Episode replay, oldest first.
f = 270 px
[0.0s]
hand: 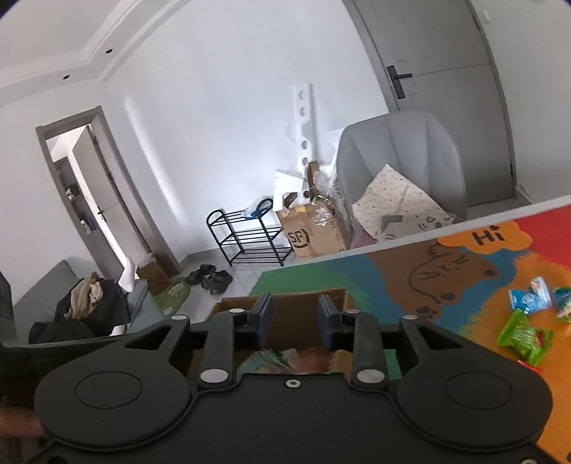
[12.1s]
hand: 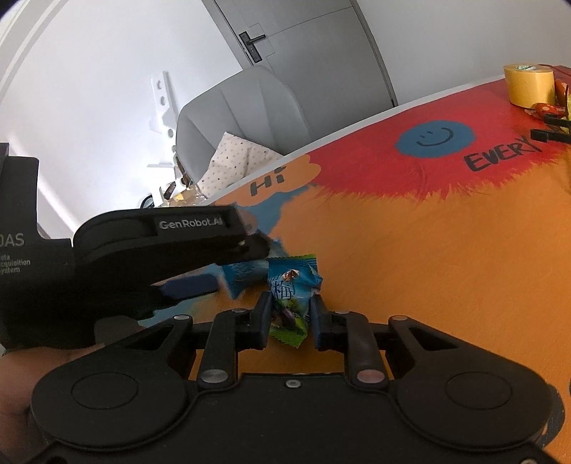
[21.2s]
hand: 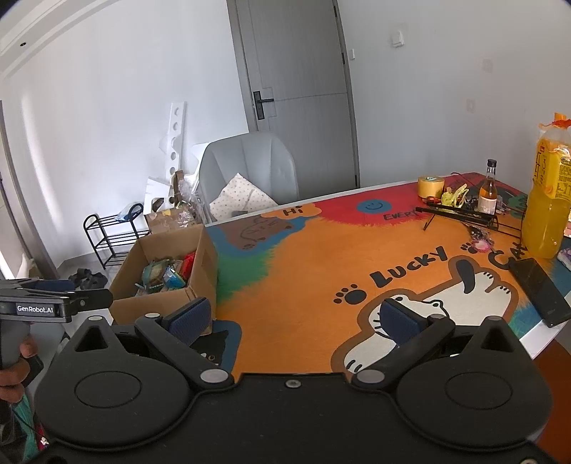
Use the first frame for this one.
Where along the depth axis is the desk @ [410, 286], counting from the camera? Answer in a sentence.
The desk @ [410, 286] has a depth from the camera of 1.1 feet.

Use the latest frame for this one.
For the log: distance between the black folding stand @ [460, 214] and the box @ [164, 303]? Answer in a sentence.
From the black folding stand @ [460, 214] to the box @ [164, 303] it is 2.1 feet.

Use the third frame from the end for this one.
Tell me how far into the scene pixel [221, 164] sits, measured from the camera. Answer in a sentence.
Relative to the camera, pixel [221, 164] sits at a depth of 6.8 feet.

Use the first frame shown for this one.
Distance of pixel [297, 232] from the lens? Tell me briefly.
The distance between the lens and pixel [297, 232] is 6.0 feet.

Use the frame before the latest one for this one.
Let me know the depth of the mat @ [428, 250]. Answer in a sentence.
The distance from the camera to the mat @ [428, 250] comes out to 0.5 feet.

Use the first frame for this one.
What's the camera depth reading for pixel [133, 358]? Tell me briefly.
The distance between the lens and pixel [133, 358] is 0.2 feet.

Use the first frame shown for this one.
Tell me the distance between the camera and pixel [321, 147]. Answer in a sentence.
Seen from the camera, pixel [321, 147] lies at a depth of 5.8 feet.

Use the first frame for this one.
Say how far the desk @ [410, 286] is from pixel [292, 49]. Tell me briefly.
Going straight from the desk @ [410, 286] to pixel [292, 49] covers 5.8 feet.

